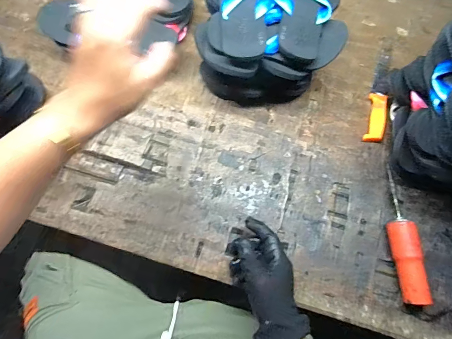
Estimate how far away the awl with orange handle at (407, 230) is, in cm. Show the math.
Opposite edges: (387, 166), (419, 307)
True span across the line of sight ≈ 24.6 cm
Span in pixels = √((419 - 387)² + (307 - 166)²) = 145 px
Focal length ≈ 310 px
Distance = focal length · true span / span in pixels = 310 · 24.6 / 145 = 52.6 cm
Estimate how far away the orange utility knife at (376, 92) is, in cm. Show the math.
Opposite edges: (387, 41), (372, 142)
True span across the line of sight ≈ 21.8 cm
Span in pixels = √((387 - 372)² + (142 - 41)²) = 102 px
Distance = focal length · true span / span in pixels = 310 · 21.8 / 102 = 66.3 cm
